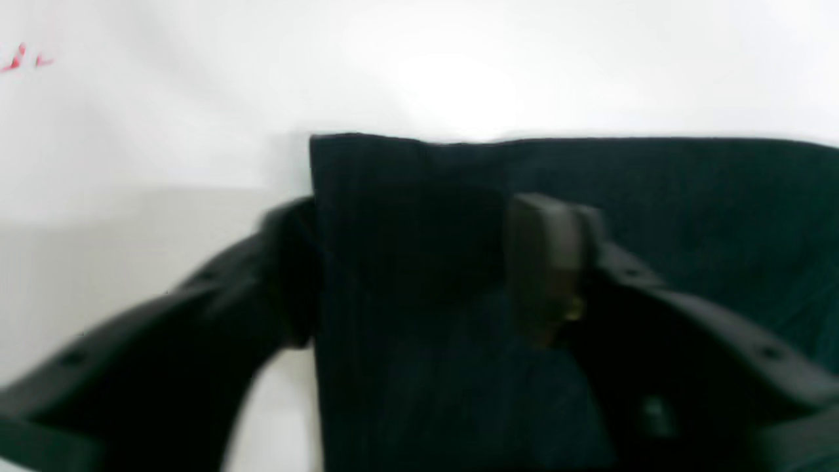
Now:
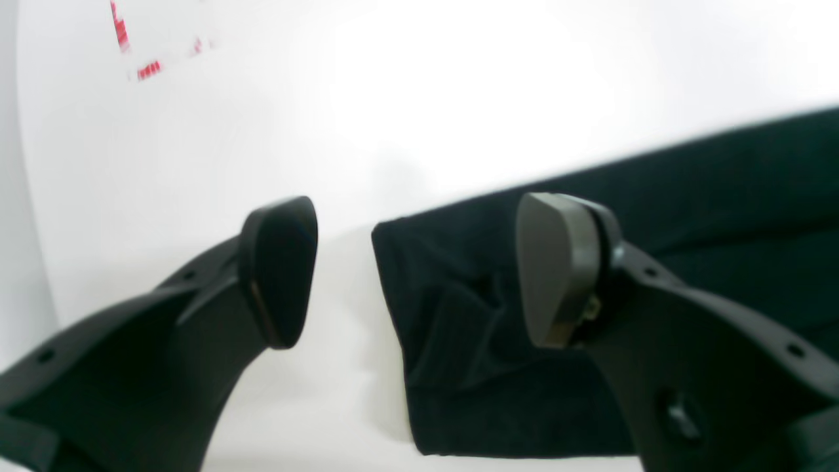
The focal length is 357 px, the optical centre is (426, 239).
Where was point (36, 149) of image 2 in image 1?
out of view
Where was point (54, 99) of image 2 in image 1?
out of view
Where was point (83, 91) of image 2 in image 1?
out of view
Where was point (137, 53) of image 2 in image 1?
out of view
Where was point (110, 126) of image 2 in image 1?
out of view
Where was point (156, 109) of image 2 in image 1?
out of view
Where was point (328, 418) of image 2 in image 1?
out of view
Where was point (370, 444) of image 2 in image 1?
out of view
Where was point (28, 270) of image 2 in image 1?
out of view
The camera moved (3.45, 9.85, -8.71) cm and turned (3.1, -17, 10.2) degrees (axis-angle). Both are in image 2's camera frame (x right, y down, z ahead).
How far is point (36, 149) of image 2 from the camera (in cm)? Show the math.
Match in image 1: out of view, so can't triangulate
Estimated depth ≈ 30.9 cm
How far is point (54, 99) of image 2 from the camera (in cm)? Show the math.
Match in image 1: out of view, so can't triangulate
Estimated depth ≈ 29.8 cm
